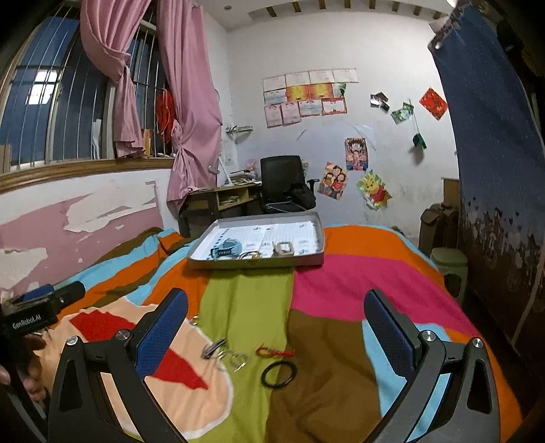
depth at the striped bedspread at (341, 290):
40.2 cm.
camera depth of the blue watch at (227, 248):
49.9 cm.
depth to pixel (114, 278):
71.6 cm.
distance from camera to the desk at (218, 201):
140.3 cm.
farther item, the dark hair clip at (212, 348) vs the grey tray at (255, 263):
The grey tray.
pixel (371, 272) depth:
41.2 cm.
